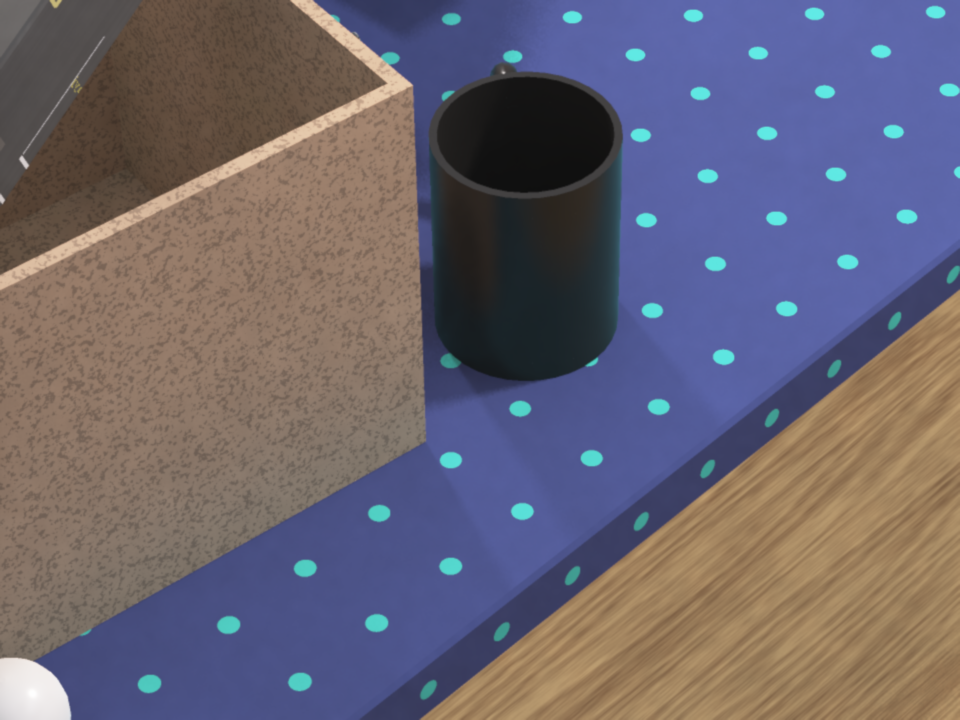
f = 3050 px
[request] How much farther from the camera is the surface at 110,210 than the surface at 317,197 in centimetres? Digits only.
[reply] 20.6
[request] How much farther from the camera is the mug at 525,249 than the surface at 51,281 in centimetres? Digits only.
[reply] 14.9
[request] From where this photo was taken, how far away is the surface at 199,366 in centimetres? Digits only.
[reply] 101.6
